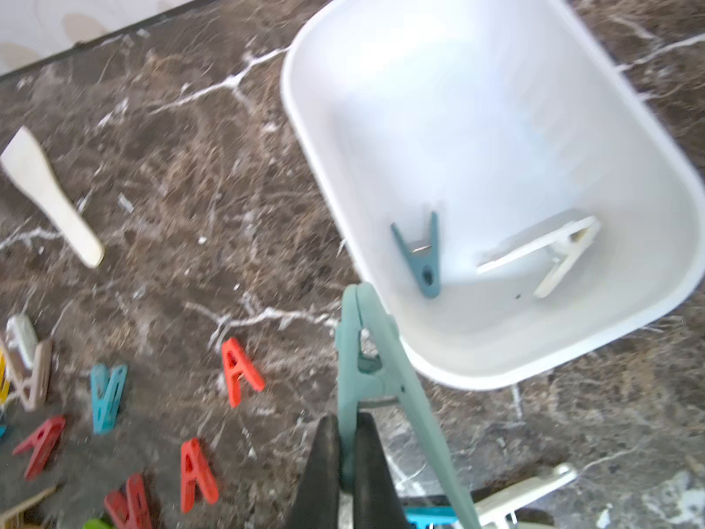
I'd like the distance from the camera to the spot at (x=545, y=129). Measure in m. 0.213 meters.
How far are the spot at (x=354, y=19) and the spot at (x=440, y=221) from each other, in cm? 14.8 centimeters.
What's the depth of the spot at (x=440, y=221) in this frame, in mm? 229 millimeters.
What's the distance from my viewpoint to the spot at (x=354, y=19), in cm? 20.9 centimeters.
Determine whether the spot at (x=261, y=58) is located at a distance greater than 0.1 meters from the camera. Yes.
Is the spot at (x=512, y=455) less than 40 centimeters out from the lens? Yes.
